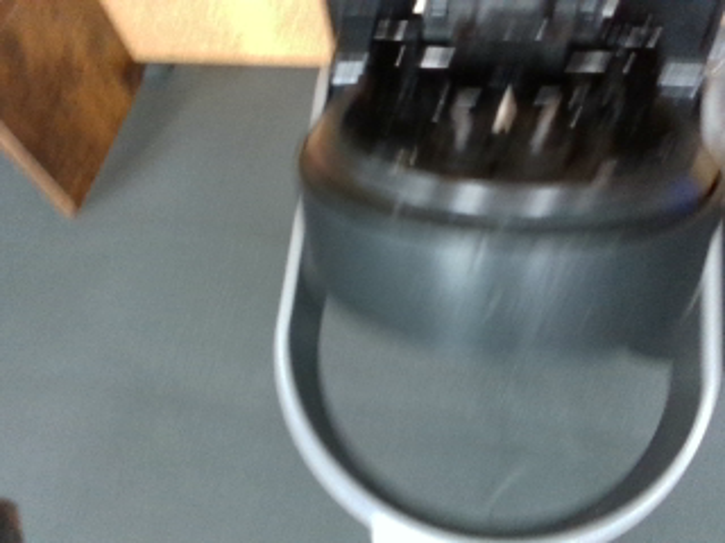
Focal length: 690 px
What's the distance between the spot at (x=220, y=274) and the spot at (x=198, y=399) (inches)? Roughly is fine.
Straight line: 4 in.
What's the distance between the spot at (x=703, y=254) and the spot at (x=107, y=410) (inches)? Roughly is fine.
Straight line: 16 in.
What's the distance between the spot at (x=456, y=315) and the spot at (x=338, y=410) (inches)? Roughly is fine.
Straight line: 12 in.
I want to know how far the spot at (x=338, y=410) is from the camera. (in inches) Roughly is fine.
Close to 17 in.
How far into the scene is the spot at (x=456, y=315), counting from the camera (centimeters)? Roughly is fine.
Approximately 15 cm.
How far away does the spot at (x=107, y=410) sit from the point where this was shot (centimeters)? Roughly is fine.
About 45 cm from the camera.
